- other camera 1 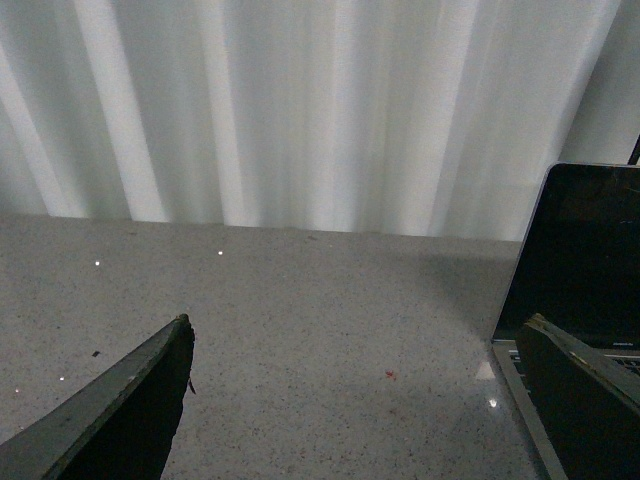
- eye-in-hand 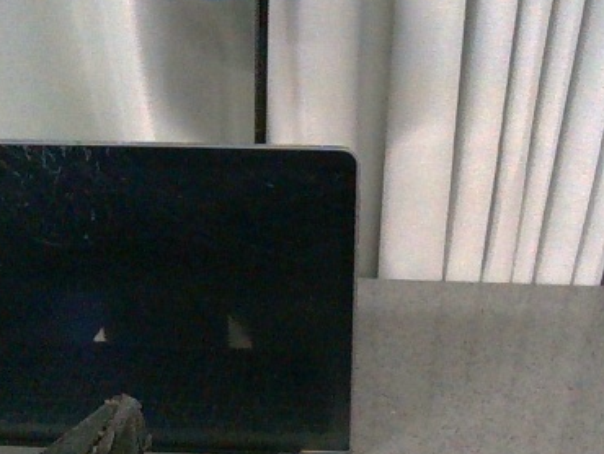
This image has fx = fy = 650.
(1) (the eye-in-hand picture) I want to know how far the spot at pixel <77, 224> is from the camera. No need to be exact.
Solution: 36 centimetres
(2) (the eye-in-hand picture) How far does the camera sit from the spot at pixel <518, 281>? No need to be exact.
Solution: 63 centimetres
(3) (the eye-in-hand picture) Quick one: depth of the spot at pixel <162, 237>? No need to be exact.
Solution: 36 centimetres
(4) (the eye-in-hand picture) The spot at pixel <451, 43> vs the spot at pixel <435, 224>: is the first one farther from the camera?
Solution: no
